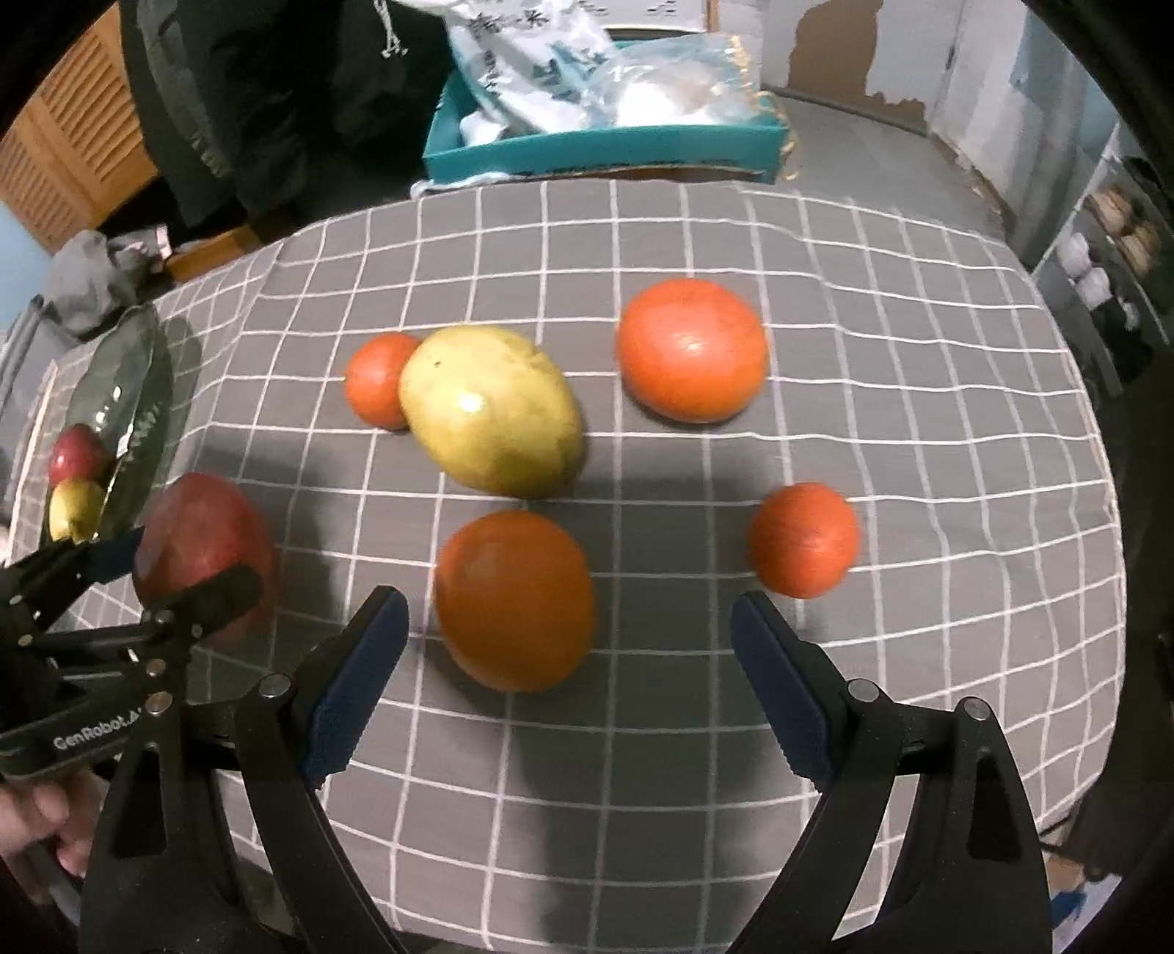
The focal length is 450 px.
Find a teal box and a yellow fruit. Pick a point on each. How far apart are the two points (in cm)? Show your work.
Teal box: pixel (743, 150), depth ≈ 32.3 cm
Yellow fruit: pixel (491, 409), depth ≈ 15.4 cm
Difference across the image ≈ 34.2 cm
Depth difference = 32.3 - 15.4 = 16.9 cm
Total distance = √(difference across the image² + depth difference²) = √(34.2² + 16.9²) = 38.1 cm
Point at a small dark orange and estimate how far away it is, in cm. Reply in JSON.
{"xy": [690, 346], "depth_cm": 16.0}
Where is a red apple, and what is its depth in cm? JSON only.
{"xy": [202, 528], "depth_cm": 12.7}
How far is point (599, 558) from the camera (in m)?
0.189
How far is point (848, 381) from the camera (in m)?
0.200
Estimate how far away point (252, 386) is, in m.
0.222
